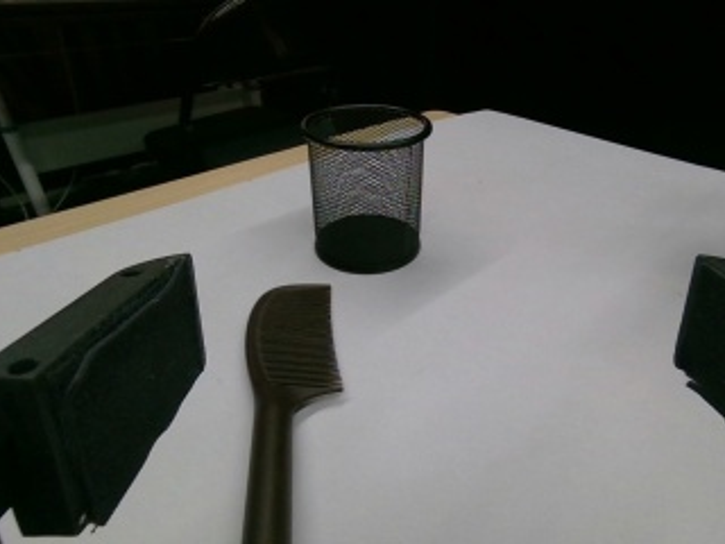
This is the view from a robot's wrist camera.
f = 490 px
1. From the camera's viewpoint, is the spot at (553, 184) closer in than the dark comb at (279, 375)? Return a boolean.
False
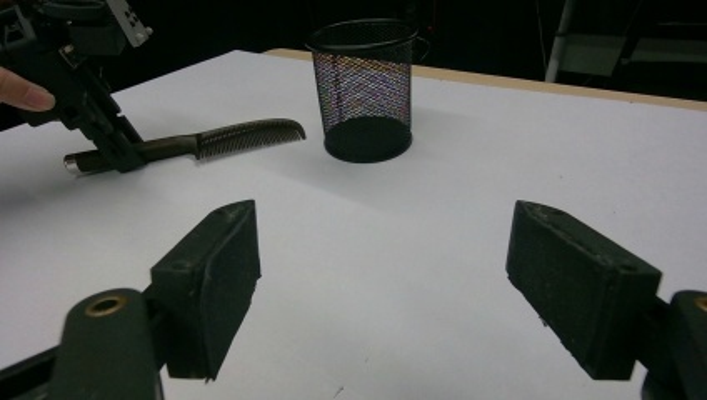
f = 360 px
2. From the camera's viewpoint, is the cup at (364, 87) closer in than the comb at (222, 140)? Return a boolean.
True
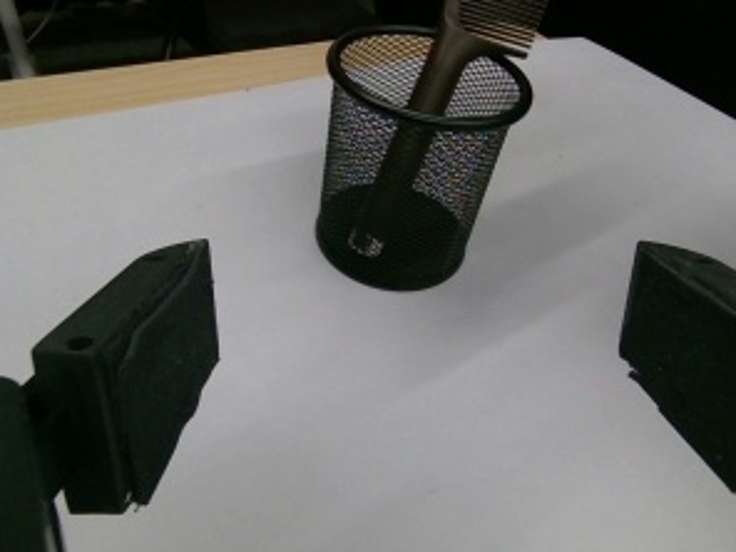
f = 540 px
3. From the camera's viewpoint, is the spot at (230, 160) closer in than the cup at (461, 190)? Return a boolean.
False
